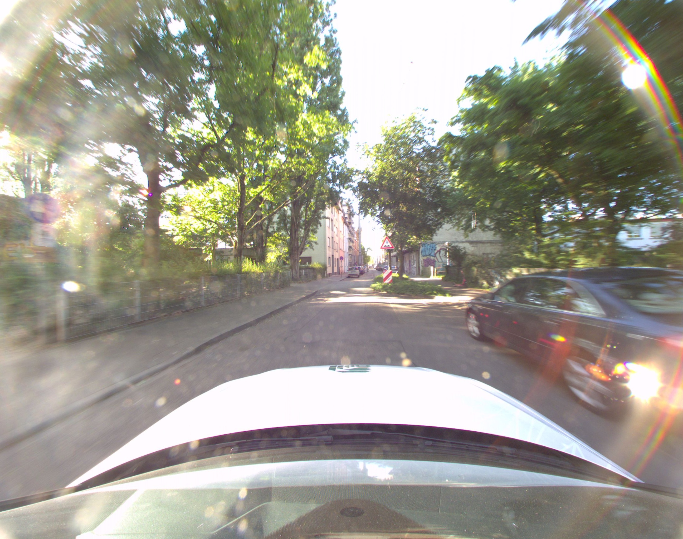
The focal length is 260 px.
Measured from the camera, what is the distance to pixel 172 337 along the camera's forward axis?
5.54m

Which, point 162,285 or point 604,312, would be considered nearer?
point 604,312

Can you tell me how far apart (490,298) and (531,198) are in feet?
33.6

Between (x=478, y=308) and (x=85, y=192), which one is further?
(x=85, y=192)

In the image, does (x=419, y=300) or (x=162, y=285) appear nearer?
(x=162, y=285)

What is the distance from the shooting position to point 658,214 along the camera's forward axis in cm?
999

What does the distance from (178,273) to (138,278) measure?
1.43 m

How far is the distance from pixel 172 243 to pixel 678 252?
32884 millimetres

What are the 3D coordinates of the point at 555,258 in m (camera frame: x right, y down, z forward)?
(8.82, -0.41, 10.79)

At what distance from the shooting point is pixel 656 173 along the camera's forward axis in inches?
223

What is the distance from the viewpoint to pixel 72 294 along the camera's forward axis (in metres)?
5.10

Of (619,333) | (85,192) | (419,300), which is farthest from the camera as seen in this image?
(419,300)

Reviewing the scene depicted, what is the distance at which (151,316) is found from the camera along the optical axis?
275 inches

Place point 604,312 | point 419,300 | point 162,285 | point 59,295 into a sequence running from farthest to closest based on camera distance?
point 419,300, point 162,285, point 59,295, point 604,312

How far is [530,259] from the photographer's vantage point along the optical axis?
38.1ft

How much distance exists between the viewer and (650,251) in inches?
325

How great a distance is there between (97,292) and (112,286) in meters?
1.04

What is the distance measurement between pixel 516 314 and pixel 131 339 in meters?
7.19

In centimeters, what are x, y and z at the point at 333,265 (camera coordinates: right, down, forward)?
(-198, -46, 4133)

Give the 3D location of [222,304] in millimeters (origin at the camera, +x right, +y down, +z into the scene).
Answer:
(-4857, 1417, 10010)

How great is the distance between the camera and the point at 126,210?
93.0ft

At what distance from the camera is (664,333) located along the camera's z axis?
206 cm

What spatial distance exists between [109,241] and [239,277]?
87.8 ft
